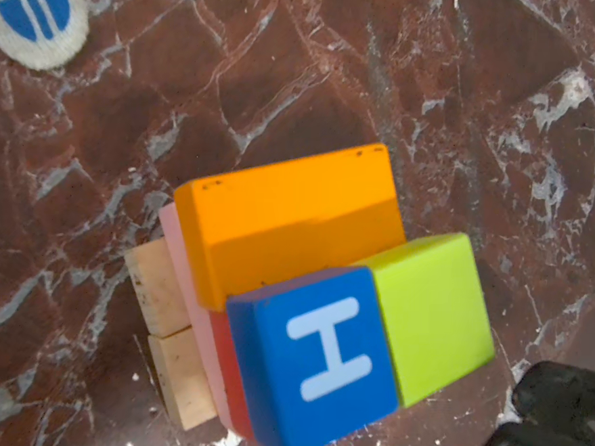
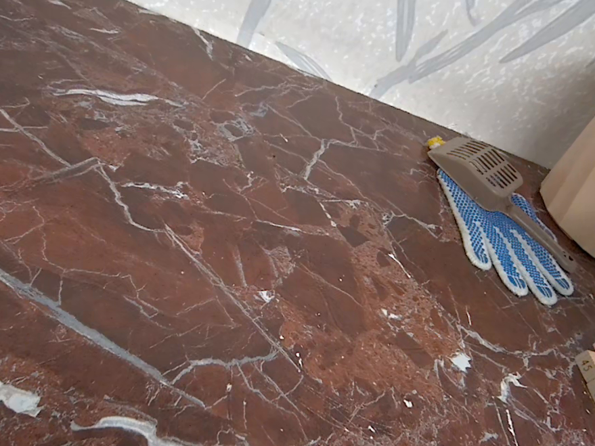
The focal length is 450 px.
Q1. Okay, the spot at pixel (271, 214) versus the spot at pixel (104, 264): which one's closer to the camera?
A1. It's the spot at pixel (104, 264).

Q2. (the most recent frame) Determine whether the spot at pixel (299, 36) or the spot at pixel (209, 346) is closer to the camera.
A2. The spot at pixel (209, 346) is the nearer one.

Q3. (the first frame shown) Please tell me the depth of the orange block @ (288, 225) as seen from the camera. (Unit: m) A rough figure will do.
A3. 0.11 m or so.

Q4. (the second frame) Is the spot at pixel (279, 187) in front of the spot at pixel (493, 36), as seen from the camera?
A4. Yes

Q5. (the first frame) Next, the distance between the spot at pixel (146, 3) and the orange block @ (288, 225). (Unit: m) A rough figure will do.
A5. They're about 0.09 m apart.

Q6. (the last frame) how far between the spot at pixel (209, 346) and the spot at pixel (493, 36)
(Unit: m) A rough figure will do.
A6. Straight line: 0.57 m.

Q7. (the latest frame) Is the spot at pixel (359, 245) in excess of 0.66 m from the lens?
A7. No

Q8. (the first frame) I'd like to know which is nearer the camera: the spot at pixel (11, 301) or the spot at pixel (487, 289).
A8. The spot at pixel (11, 301) is closest.

